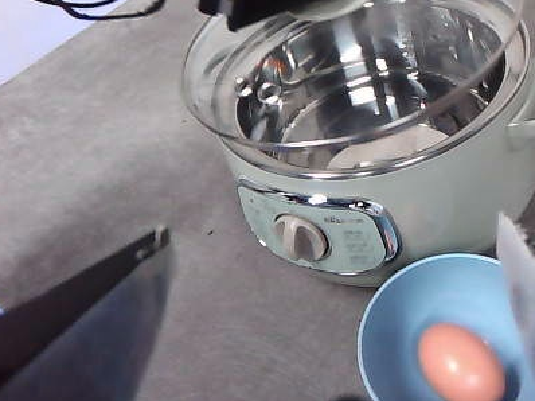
### Would the egg seen at (460, 366) lead if the egg seen at (460, 366) and the lid got reeled in toward the camera together?
[A] yes
[B] no
[A] yes

### In 'from the camera, the lid is on the ___ of the egg seen at (460, 366)', which option is incorrect, right or left?
[A] right
[B] left
[A] right

### To swap the places of the egg seen at (460, 366) and the lid, which way in the image must the lid move, left or right?
[A] left
[B] right
[B] right

### In the picture, is moving to the blue bowl seen at (452, 288) from the centre a move away from or towards the right edge?
[A] towards
[B] away from
[A] towards

### Would a camera move just long enough to touch the egg seen at (460, 366) be too short to touch the lid?
[A] yes
[B] no
[A] yes

### Is the claim 'the blue bowl seen at (452, 288) is not on the left side of the photo' correct?
[A] no
[B] yes
[B] yes

